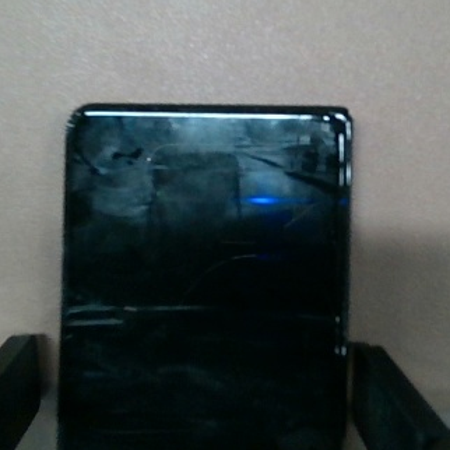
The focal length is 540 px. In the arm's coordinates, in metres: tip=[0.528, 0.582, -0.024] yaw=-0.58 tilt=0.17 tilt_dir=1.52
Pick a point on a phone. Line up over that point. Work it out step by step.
Phone: pixel (206, 280)
Going straight down, the gripper lands at: (202, 352)
Gap right in the image: about 0.006 m
Gap up in the image: about 0.028 m
Image right, in the arm's axes = (cos(yaw), sin(yaw)) = (cos(-0.58), sin(-0.58)) = (0.836, -0.548)
Image up, in the arm's axes = (-sin(yaw), cos(yaw)) = (0.548, 0.836)
Move = gap right * image right + gap up * image up = 0.006 * (0.836, -0.548) + 0.028 * (0.548, 0.836) = (0.020, 0.020) m
Goal = tip + move = (0.528, 0.582) + (0.020, 0.020) = (0.548, 0.602) m
Distance to move = sqrt(0.020^2 + 0.020^2) = 0.028 m
Lined up before moving (within 0.02 m)? 0.028 >= 0.02, so no
